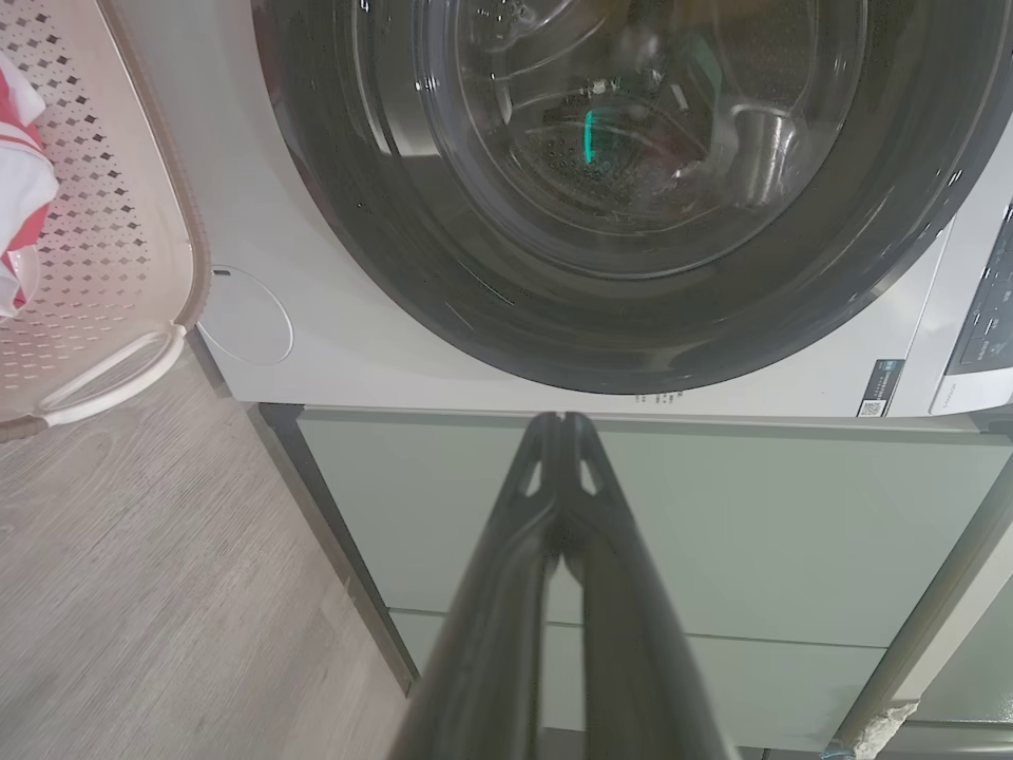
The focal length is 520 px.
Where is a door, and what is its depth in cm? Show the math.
Position in the image: (852, 297)
Edges: (311, 197), (967, 197)
Size in the image = 967 − 311 = 656 px
Physical size ≈ 48.1 cm
Depth = focal length × physical size ÷ size in the image = 520 × 48.1 ÷ 656 = 38.1 cm
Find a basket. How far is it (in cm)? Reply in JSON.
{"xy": [127, 254], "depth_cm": 40.7}
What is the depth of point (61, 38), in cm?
33.1
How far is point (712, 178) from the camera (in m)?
0.421
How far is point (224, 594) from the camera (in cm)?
64.5
